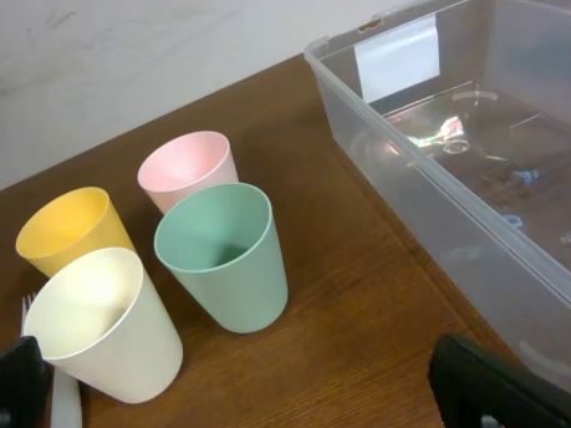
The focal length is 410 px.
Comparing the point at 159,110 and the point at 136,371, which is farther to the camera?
the point at 159,110

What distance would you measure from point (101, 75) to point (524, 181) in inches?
19.91

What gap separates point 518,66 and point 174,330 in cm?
37.6

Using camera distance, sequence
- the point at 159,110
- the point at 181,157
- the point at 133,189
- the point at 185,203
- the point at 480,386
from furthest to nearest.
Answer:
the point at 159,110
the point at 133,189
the point at 181,157
the point at 185,203
the point at 480,386

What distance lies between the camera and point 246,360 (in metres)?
0.266

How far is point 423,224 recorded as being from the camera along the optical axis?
28.2 cm

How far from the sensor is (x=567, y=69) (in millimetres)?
354

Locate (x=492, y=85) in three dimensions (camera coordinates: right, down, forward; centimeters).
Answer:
(20.3, -12.8, 42.0)

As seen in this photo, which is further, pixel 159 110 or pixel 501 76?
pixel 159 110

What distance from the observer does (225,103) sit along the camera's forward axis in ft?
1.851

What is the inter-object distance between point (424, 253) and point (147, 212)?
0.277m

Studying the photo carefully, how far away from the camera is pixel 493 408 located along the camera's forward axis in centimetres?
7.8

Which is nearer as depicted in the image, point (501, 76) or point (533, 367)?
point (533, 367)

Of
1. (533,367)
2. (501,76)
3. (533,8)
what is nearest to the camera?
(533,367)

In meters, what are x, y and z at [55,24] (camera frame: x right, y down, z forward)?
(-0.289, -0.239, 0.476)

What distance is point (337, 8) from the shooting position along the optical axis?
0.601 meters

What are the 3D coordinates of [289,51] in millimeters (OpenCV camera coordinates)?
(4, -245, 612)

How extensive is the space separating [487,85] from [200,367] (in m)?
0.380

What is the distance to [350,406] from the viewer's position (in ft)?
0.755

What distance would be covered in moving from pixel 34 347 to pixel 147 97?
54.3cm

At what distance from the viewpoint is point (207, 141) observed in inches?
13.09

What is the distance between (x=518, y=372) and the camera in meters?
0.076

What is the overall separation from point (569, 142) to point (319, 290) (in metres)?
0.232
